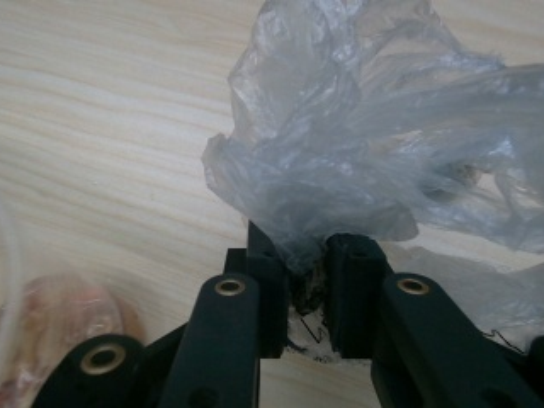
- estimated depth of the spot at (218, 223) (cm): 17.1
- the spot at (92, 87) to the spot at (182, 21) straight line (cm): 6.9
- the spot at (121, 82) z distance from camera (cm): 20.9
- the spot at (524, 39) observed depth (cm): 20.9
- camera range gap the spot at (53, 90) over the spot at (335, 242) (cm): 11.6
- lens-to-spot at (92, 87) distance (cm): 20.8
- the spot at (182, 21) depth estimate (cm): 22.7
- the spot at (218, 223) ↔ the spot at (53, 90) distance (cm): 13.0
